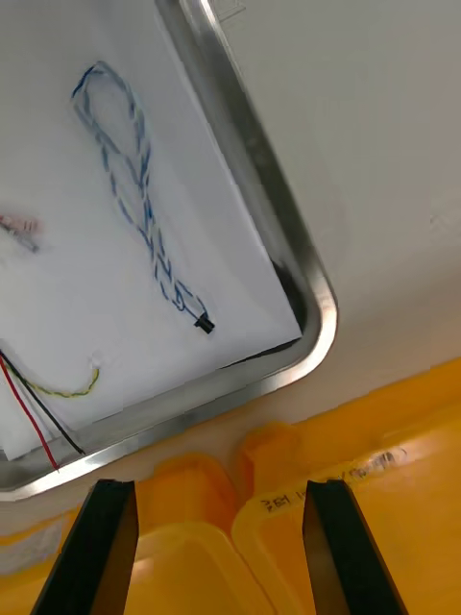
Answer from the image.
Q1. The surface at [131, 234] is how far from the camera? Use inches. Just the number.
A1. 8.4

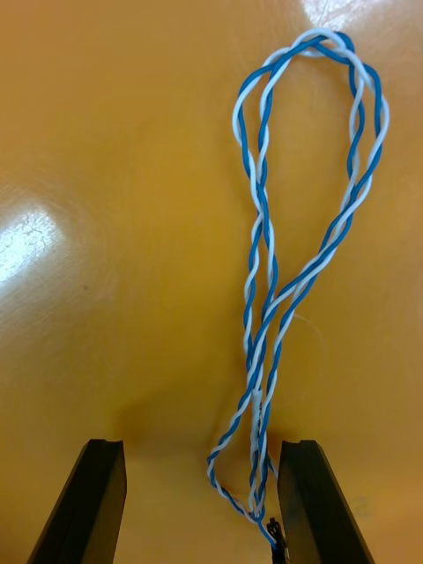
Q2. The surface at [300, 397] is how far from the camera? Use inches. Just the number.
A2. 4.0

